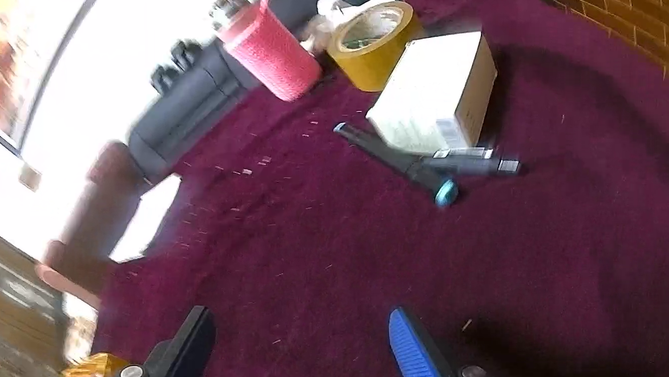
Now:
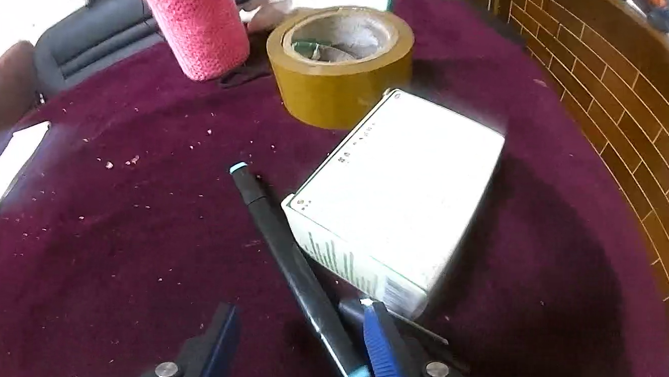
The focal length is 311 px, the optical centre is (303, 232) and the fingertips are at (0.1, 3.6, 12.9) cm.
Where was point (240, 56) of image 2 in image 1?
[315, 72]
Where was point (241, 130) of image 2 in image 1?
[335, 113]
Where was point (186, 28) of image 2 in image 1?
[270, 64]
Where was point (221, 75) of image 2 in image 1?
[307, 89]
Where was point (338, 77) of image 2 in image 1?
[378, 49]
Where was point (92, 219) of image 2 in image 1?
[244, 206]
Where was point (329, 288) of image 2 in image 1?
[414, 156]
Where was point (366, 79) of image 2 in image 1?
[394, 43]
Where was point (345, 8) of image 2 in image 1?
[366, 11]
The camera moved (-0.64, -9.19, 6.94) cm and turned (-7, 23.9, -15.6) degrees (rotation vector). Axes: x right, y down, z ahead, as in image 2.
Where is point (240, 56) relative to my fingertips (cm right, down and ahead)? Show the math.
In image 1: (315, 72)
Lens distortion: too large to triangulate
Estimated depth ≈ 26.7 cm
Right of the camera ≈ -6.2 cm
Down from the camera ≈ -17.4 cm
From the fingertips = (right, down, depth) − fingertips = (-6.2, -17.4, 26.7) − (0.1, 3.6, 12.9) = (-6.3, -21.0, 13.8) cm
Would the fingertips close on that exact spot? no
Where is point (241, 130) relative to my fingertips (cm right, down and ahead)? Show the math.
In image 1: (335, 113)
Lens distortion: small
With the camera's turn undone = (335, 113) rotated by (7, -23.9, 15.6) degrees = (242, 59)
Shift in y = 59 − 130 = -71 px
Pixels from centre = 59 − 232 = -173 px
Depth = (focal length × move down − pixels from centre × move ahead) ÷ shift = (311 × (-9.19) − (-173) × 6.94) ÷ (-71) = (-2858.09 − (-1200.62)) ÷ (-71) = -1657.47 ÷ (-71) = 23.3 cm
Right of the camera ≈ -4.9 cm
Down from the camera ≈ -8.0 cm
From the fingertips = (right, down, depth) − fingertips = (-4.9, -8.0, 23.3) − (0.1, 3.6, 12.9) = (-5.0, -11.6, 10.4) cm
Would the fingertips close on that exact spot? no
